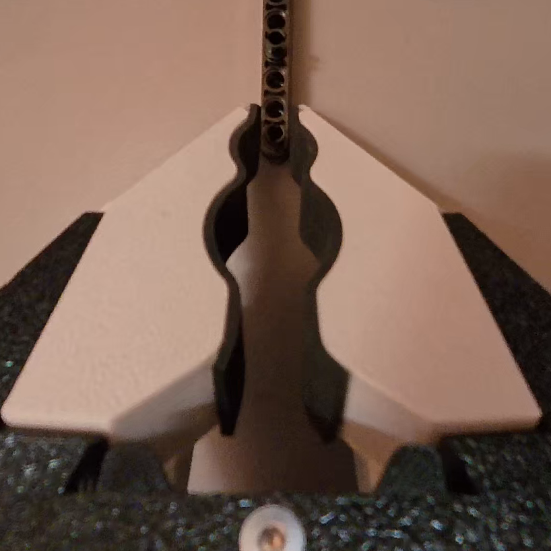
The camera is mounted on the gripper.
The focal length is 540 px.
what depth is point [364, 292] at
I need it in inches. approx. 3.3 inches
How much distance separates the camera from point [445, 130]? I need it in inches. approx. 5.7 inches
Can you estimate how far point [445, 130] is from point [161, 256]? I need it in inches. approx. 3.7 inches
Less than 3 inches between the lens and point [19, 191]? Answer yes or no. no
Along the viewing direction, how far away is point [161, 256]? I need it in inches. approx. 3.5 inches
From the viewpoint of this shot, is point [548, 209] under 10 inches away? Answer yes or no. yes
